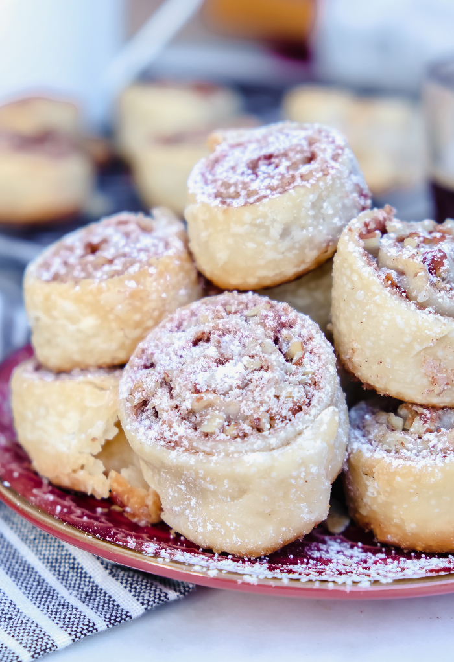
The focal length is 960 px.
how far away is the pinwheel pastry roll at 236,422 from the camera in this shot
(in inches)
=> about 8.0 inches
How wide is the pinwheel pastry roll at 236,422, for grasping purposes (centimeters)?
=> about 4.6 centimeters
